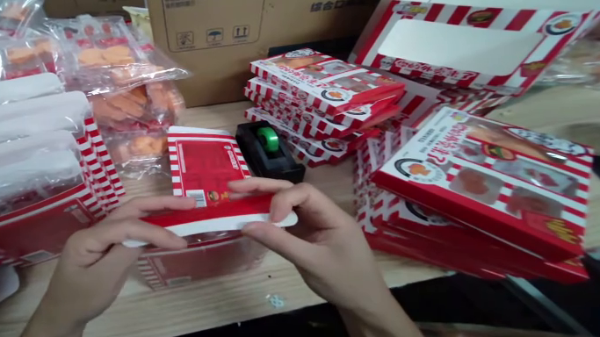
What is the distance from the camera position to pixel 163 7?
1.138 ft

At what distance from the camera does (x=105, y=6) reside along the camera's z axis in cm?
128.5

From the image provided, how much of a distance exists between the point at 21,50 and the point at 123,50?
0.563 ft

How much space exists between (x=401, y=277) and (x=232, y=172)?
0.25 m

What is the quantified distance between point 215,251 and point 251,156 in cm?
19.7

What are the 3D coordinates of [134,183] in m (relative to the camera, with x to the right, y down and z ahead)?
(-0.256, 0.045, 0.417)

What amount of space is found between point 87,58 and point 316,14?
43.8cm

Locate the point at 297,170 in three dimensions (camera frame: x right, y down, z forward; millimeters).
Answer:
(-4, 5, 461)

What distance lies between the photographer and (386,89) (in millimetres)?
465

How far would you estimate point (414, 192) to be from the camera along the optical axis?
335 millimetres

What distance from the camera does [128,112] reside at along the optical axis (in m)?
0.41

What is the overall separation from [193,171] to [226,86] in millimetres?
311

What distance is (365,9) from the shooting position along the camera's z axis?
56.1 cm

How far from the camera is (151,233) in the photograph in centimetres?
17.0

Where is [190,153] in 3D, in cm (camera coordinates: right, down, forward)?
(-16.5, -2.4, 43.7)

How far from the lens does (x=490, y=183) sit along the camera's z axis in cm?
35.7

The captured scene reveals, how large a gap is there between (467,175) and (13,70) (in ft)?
1.96

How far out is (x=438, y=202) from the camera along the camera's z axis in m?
0.33
